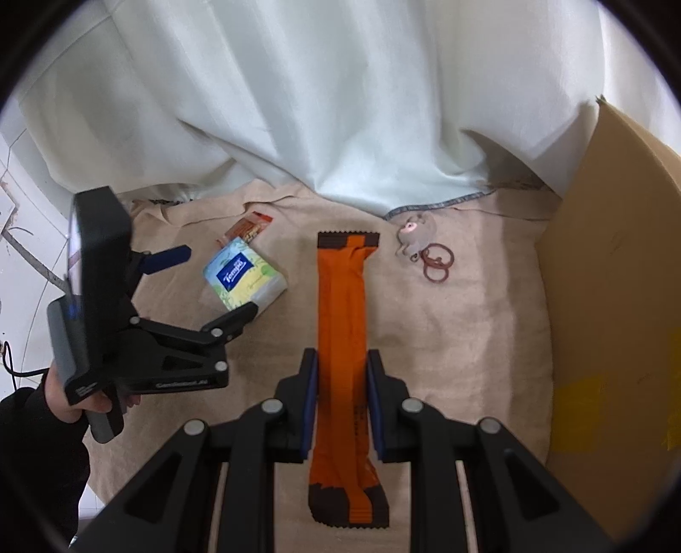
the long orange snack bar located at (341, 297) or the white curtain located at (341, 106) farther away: The white curtain
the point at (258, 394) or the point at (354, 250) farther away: The point at (258, 394)
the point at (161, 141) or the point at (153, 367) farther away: The point at (161, 141)
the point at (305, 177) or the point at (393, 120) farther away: The point at (305, 177)
